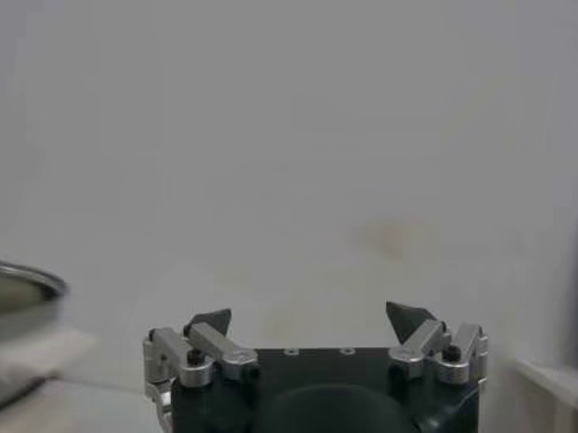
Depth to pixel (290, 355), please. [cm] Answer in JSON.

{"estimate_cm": 16.4}

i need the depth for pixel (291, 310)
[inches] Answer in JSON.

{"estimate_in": 25.5}

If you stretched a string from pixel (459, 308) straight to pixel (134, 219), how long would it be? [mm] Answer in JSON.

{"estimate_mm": 572}

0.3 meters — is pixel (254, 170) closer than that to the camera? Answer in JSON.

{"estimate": false}

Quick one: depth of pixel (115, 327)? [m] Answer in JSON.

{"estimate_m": 0.640}

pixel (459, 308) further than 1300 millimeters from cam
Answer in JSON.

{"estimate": false}

